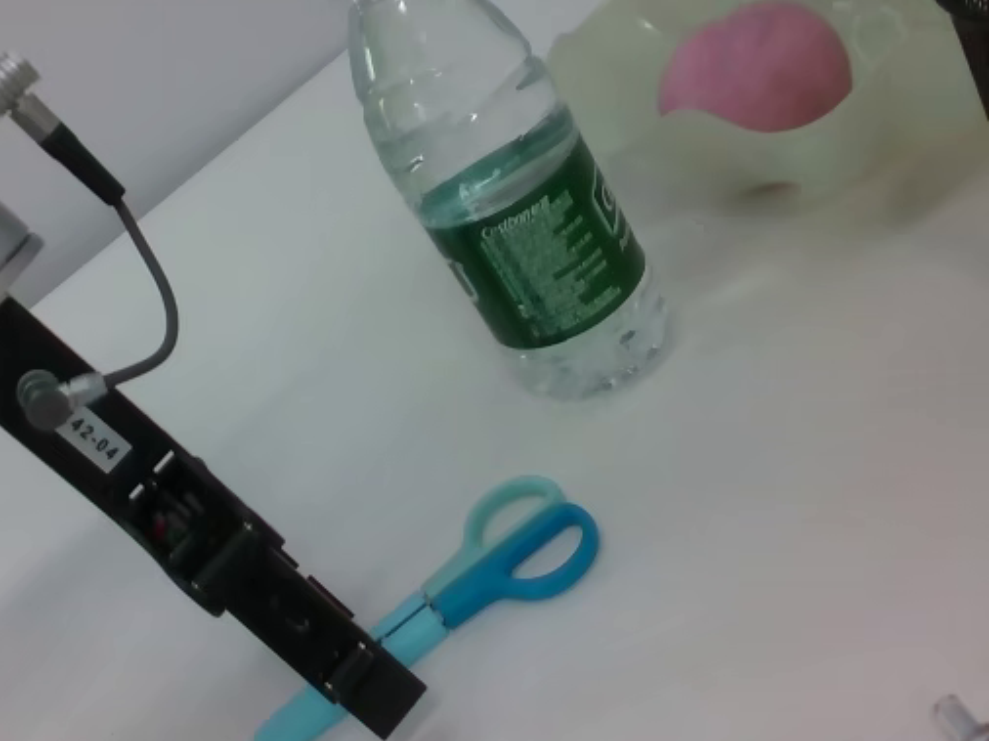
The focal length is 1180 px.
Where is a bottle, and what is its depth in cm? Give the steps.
Position in the image: (473, 133)
Opposite edges: (397, 187), (560, 99)
Apparent size = sqrt((560 - 397)^2 + (187 - 99)^2) = 185 px
Real size: about 5.8 cm
Depth = focal length * real size / apparent size = 1180 * 5.8 / 185 = 37.0 cm
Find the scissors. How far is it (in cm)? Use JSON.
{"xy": [473, 577], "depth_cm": 35.8}
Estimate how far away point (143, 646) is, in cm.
44.2
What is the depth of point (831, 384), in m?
0.353
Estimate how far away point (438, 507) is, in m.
0.409
